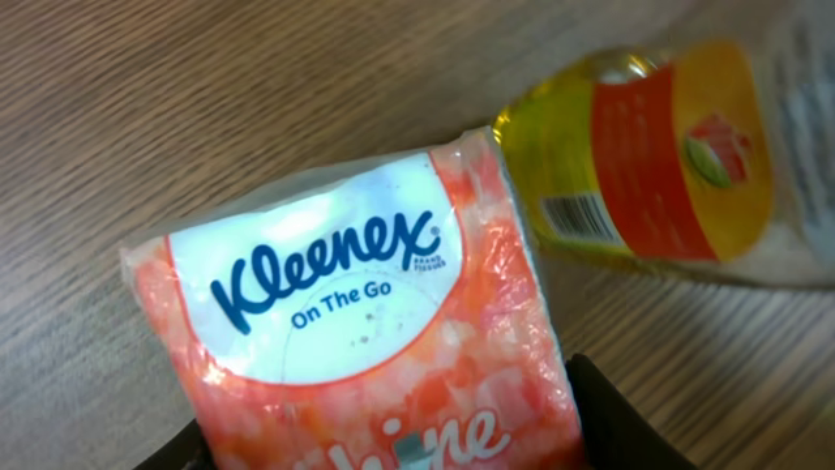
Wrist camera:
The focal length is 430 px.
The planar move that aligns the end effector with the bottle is 2 in to the right and 2 in up.
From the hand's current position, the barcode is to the right.
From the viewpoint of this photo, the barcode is 5 in away.
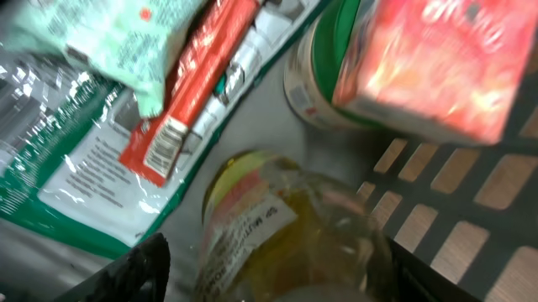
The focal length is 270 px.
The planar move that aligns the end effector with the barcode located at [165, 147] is 2 in to the left and 0 in up.
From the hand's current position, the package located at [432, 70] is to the right.
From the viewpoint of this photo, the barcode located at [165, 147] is 6 in away.
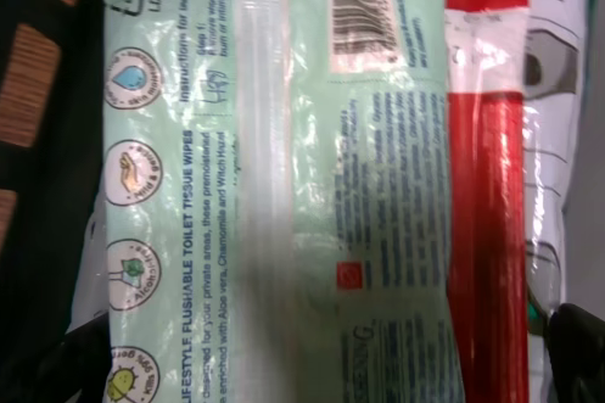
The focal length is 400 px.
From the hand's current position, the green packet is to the left.
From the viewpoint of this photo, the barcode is 3 in away.
